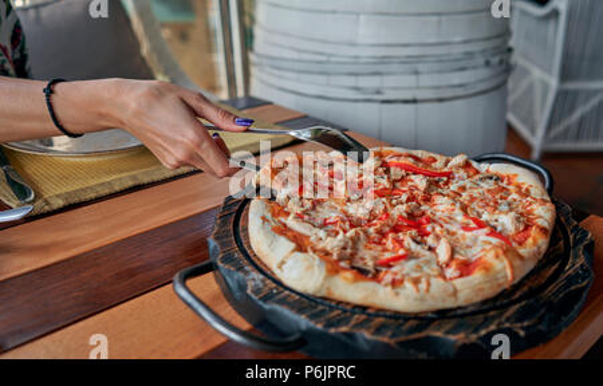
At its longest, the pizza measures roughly 10.7 in.
